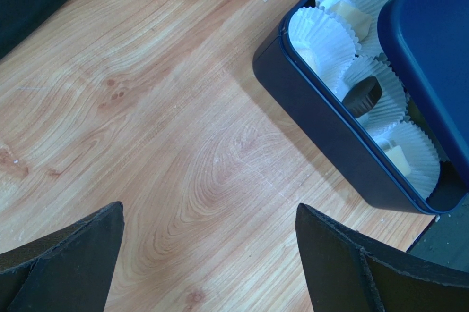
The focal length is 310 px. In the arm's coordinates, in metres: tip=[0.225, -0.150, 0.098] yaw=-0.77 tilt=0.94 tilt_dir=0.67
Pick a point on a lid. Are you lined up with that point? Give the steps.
Lid: at (442, 36)
Going straight down, the gripper lands at: (188, 202)
Gap right in the image ≈ 0.164 m
Gap up in the image ≈ 0.116 m
Image right, in the arm's axes = (cos(yaw), sin(yaw)) = (cos(-0.77), sin(-0.77)) = (0.718, -0.696)
Image up, in the arm's axes = (-sin(yaw), cos(yaw)) = (0.696, 0.718)
Move = gap right × image right + gap up × image up = 0.164 × (0.718, -0.696) + 0.116 × (0.696, 0.718) = (0.198, -0.031) m
Target = tip + move = (0.225, -0.150) + (0.198, -0.031) = (0.423, -0.181) m
Length of the move = √(0.198² + (-0.031)²) = 0.200 m
Lined up (within 0.02 m)? 0.200 ≥ 0.02, so no
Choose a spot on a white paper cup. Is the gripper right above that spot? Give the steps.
White paper cup: at (406, 136)
Going straight down, the gripper lands at: (188, 202)
Gap right in the image ≈ 0.178 m
Gap up in the image ≈ 0.056 m
Image right, in the arm's axes = (cos(yaw), sin(yaw)) = (cos(-0.77), sin(-0.77)) = (0.718, -0.696)
Image up, in the arm's axes = (-sin(yaw), cos(yaw)) = (0.696, 0.718)
Move = gap right × image right + gap up × image up = 0.178 × (0.718, -0.696) + 0.056 × (0.696, 0.718) = (0.167, -0.084) m
Target = tip + move = (0.225, -0.150) + (0.167, -0.084) = (0.392, -0.234) m
Length of the move = √(0.167² + (-0.084)²) = 0.187 m
Lined up (within 0.02 m)? 0.187 ≥ 0.02, so no
